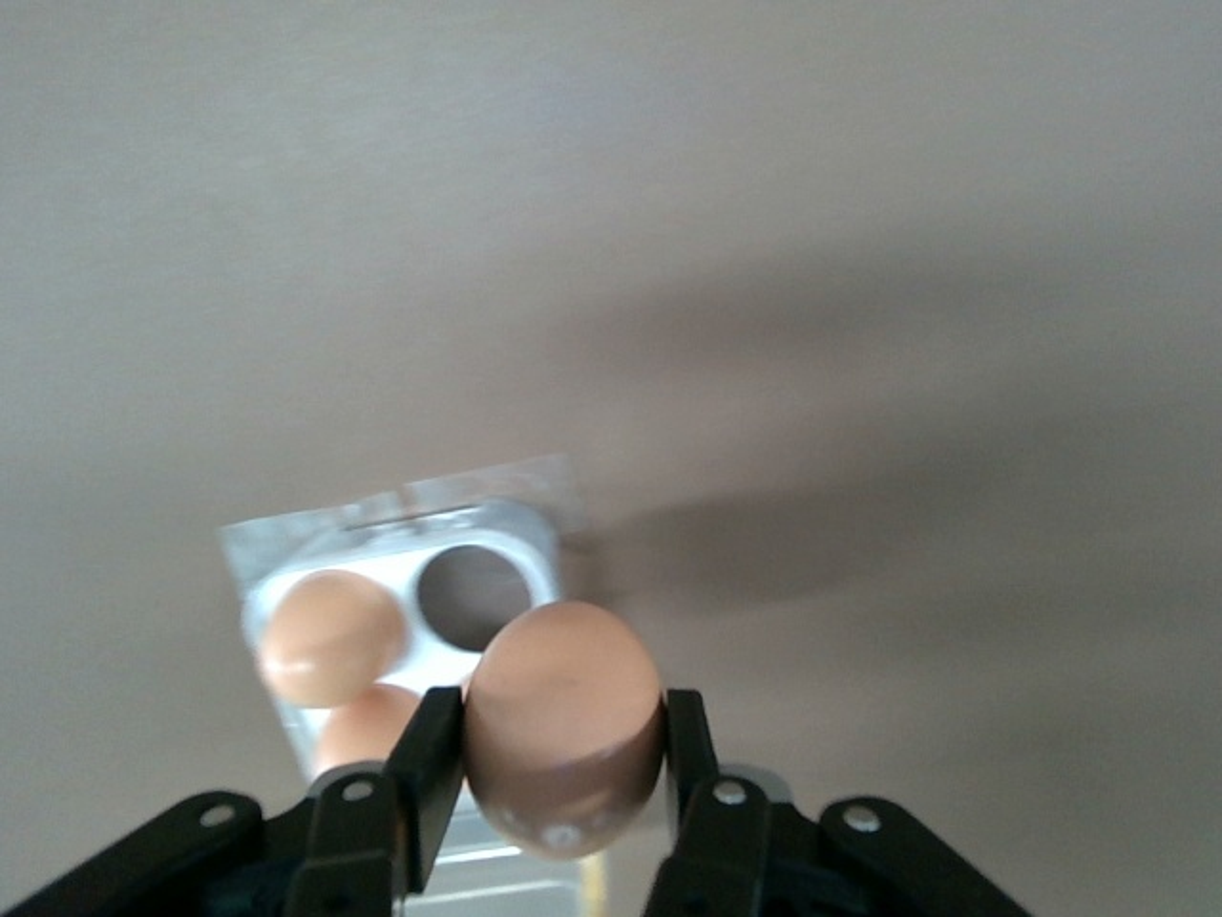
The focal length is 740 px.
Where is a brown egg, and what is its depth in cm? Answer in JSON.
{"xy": [562, 725], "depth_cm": 13.9}
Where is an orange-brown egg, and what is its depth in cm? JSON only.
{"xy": [363, 730], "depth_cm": 22.6}
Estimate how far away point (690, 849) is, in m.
0.100
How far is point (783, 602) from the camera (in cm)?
27.5
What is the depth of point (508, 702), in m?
0.143
